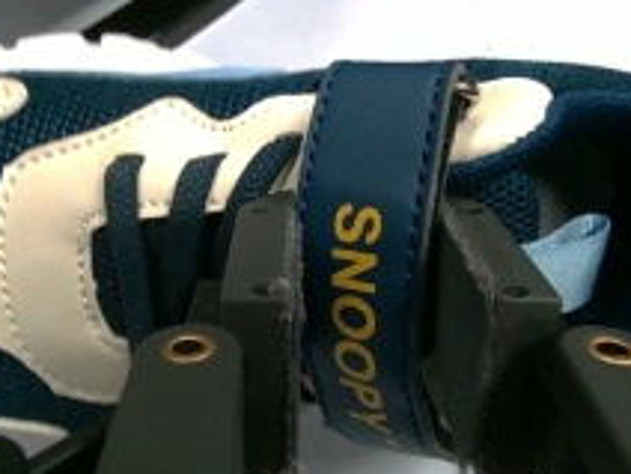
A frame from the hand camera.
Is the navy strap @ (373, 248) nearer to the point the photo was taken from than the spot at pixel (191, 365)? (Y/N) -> N
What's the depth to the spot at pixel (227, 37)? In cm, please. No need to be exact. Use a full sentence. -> In this image, the depth of the spot at pixel (227, 37) is roughly 30 centimeters.
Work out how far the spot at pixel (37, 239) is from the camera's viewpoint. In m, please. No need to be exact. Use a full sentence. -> From the lens, the spot at pixel (37, 239) is about 0.12 meters away.
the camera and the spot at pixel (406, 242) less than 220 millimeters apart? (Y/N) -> Y
